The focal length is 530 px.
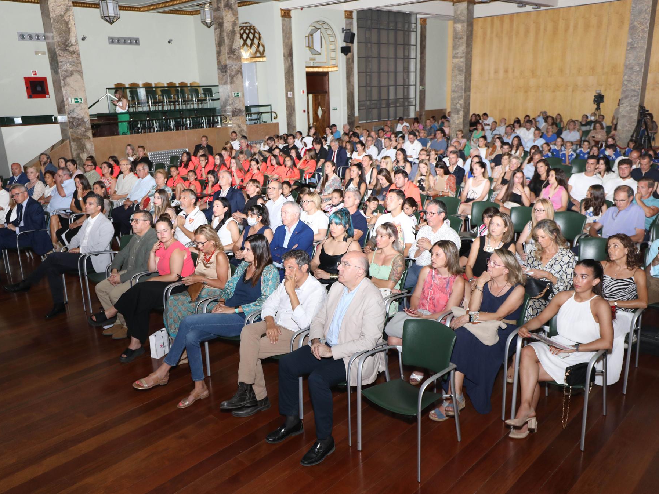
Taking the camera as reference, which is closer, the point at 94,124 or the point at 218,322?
the point at 218,322

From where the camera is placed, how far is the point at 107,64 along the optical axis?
16.6m

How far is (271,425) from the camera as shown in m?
3.55

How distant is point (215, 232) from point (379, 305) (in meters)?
2.01

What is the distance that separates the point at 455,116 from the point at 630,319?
1086 cm

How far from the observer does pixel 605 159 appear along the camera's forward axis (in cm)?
717

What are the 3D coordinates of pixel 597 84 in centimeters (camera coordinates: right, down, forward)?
(916, -555, 1809)

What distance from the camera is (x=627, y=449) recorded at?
3.15 metres

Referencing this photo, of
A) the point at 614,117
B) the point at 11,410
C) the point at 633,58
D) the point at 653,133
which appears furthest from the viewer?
the point at 614,117

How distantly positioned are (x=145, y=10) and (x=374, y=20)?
775cm

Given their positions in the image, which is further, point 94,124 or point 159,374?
point 94,124

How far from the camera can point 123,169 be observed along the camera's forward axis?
27.5 ft

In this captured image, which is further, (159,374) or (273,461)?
(159,374)

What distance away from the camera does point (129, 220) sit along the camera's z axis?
7.33 meters

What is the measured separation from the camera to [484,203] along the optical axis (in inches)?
244

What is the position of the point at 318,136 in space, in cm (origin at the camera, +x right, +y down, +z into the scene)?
(-26, -256, 1229)

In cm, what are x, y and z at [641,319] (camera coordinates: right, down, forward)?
(279, 65, 473)

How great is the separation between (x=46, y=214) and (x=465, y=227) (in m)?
5.38

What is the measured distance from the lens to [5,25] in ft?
46.5

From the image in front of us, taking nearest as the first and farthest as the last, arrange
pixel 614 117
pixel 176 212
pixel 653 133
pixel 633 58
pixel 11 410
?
pixel 11 410
pixel 176 212
pixel 633 58
pixel 653 133
pixel 614 117

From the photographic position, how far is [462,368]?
11.3ft

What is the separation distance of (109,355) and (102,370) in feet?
0.90

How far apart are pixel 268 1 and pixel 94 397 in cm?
1455
